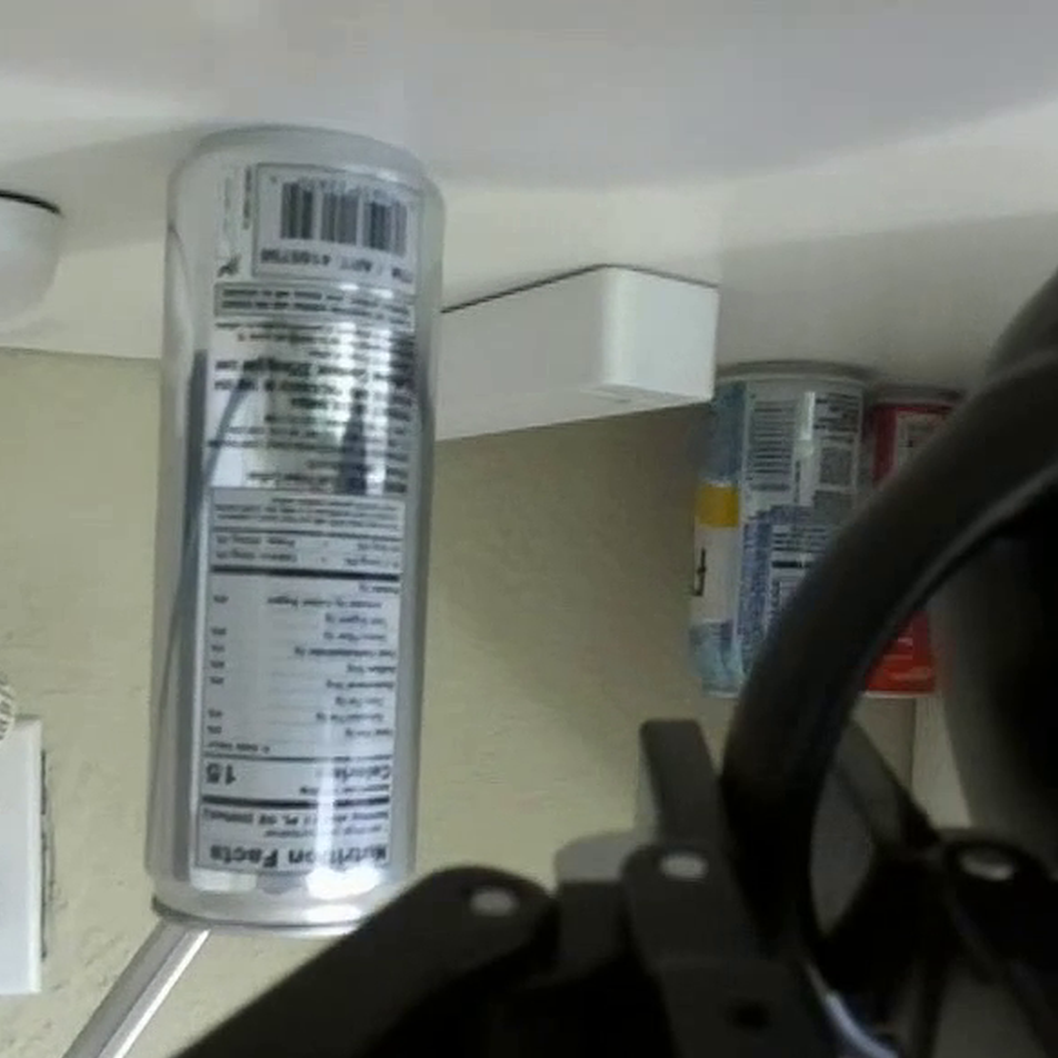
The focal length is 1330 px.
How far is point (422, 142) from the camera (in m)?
0.257
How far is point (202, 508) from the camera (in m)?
0.256
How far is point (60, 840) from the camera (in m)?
0.543
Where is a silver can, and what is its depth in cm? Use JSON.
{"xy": [300, 206], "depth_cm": 25.0}
